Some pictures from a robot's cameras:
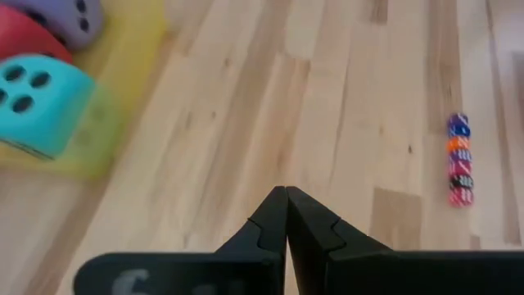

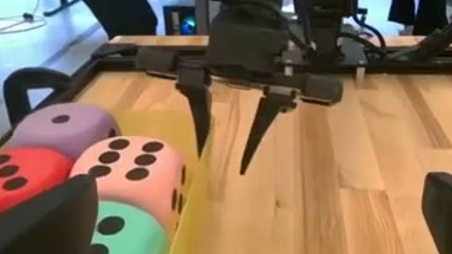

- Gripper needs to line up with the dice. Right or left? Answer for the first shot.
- Left.
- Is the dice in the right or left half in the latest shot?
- Left.
